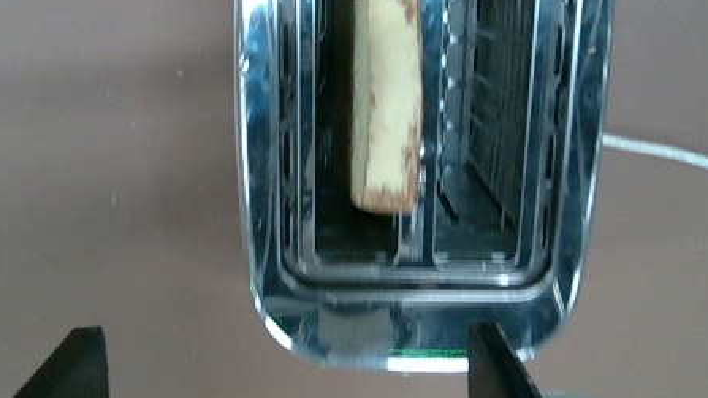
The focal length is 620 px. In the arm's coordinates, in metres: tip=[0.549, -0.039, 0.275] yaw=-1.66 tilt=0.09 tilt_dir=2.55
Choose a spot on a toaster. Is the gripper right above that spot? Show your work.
Toaster: pixel (277, 126)
Spot straight below the gripper: (311, 201)
Error right in the image ≈ -0.013 m
Error up in the image ≈ 0.036 m
Image right, in the arm's axes = (cos(yaw), sin(yaw)) = (cos(-1.66), sin(-1.66)) = (-0.089, -0.996)
Image up, in the arm's axes = (-sin(yaw), cos(yaw)) = (0.996, -0.089)
Move = error right × image right + error up × image up = -0.013 × (-0.089, -0.996) + 0.036 × (0.996, -0.089) = (0.037, 0.010) m
New position = tip + move = (0.549, -0.039) + (0.037, 0.010) = (0.586, -0.029) m
Distance to move = √(0.037² + 0.010²) = 0.038 m
Lined up (within 0.02 m)? 0.038 ≥ 0.02, so no
